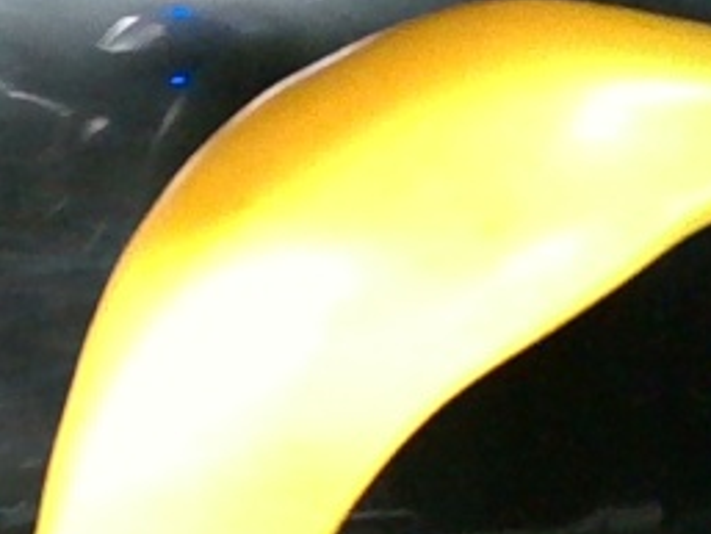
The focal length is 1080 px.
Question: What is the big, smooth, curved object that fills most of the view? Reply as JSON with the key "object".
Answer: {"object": "banana"}

Question: How far is the banana at (441,255) located from the spot at pixel (410,156)? Answer in m.
Answer: Approximately 0.010 metres

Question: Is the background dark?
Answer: Yes, the background is mostly black and dark grey.

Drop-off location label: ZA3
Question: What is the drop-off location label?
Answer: It is ZA3.

Question: Checking: how far is the banana at (441,255) from my camera right now? Answer in m.
Answer: Approximately 0.104 metres

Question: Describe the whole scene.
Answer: A curved yellow object, brightly lit and washed out to white in places, fills most of the view. Behind it is a dark, shiny surface with pale streaks and two small blue spots of light near the top left.

